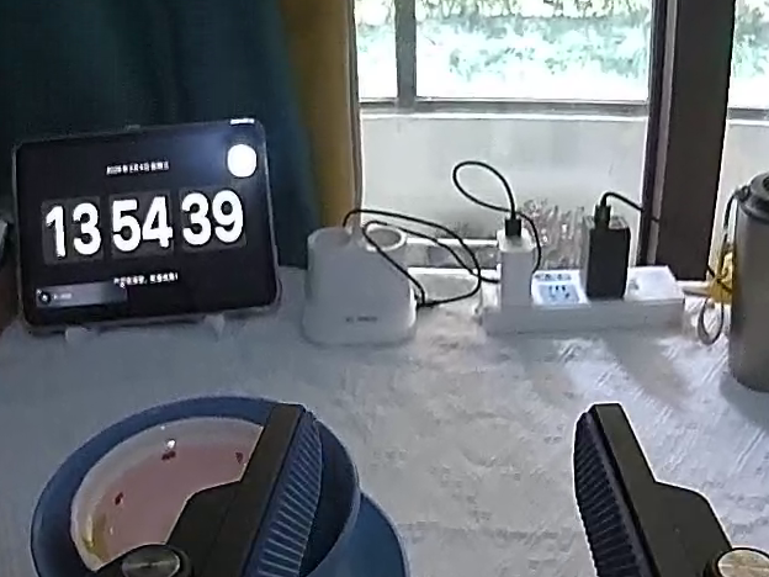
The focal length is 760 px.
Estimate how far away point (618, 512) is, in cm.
9.1
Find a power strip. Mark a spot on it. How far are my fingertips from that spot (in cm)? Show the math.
Where the fingertips would meet: pixel (451, 431), depth: about 12.9 cm
Power strip: pixel (562, 310), depth: about 66.5 cm
Forward = object depth - fingertip depth = 66.5 - 12.9 = 53.6 cm
Right of the fingertips: about 10.3 cm
Down from the fingertips: about 4.1 cm
Straight-line distance = sqrt(forward^2 + right^2 + down^2) = sqrt(53.6^2 + 10.3^2 + 4.1^2) = 54.7 cm
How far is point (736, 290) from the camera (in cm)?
57.1
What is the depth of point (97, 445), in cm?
36.8
